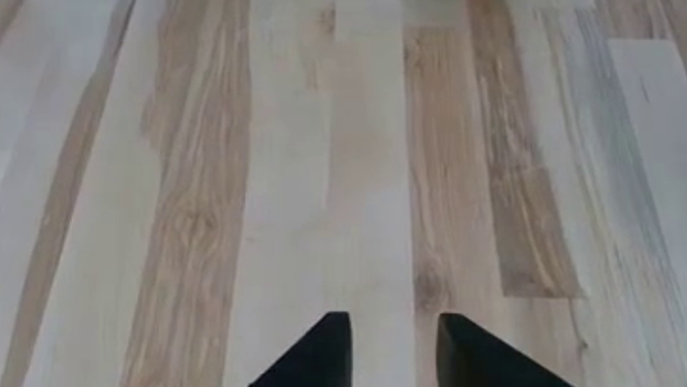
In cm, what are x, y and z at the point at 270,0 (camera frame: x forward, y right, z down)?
(41.7, -4.9, -12.9)

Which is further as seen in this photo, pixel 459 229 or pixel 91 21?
pixel 91 21

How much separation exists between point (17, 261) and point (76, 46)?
6.08 inches

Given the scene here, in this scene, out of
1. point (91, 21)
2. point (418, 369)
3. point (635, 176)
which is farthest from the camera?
point (91, 21)

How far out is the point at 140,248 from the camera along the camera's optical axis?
308mm

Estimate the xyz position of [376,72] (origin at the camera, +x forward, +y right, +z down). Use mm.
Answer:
(381, 20, -74)

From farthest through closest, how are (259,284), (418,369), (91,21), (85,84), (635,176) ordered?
(91,21), (85,84), (635,176), (259,284), (418,369)

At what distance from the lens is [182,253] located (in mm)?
306

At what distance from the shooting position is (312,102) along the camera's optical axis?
1.201 feet

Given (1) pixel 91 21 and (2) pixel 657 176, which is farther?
(1) pixel 91 21

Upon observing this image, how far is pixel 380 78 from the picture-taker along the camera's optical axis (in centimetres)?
37.8

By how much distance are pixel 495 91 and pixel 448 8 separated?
7.7cm

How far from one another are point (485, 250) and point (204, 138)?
167 mm

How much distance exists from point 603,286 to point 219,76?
9.74 inches

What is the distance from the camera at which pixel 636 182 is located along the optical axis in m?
0.335

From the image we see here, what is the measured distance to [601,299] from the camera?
0.295m

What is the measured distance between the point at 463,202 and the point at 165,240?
15.7 cm

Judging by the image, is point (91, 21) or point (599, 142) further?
point (91, 21)

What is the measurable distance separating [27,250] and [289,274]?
13.5 cm

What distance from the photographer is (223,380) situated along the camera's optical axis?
0.270 m

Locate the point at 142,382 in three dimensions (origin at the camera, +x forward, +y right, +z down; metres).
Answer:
(0.269, -0.091, 0.085)

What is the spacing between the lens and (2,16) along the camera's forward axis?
0.405m

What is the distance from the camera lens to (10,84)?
1.215 ft
